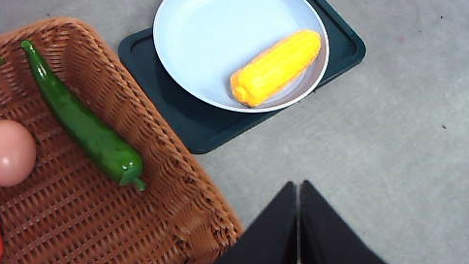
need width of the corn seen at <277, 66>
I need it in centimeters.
4.7 centimeters
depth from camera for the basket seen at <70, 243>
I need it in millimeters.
371 millimeters
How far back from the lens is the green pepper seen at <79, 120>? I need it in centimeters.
40.5 centimeters
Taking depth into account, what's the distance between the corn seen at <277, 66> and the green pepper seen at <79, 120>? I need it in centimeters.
20.9 centimeters
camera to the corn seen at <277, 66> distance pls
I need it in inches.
19.8 inches
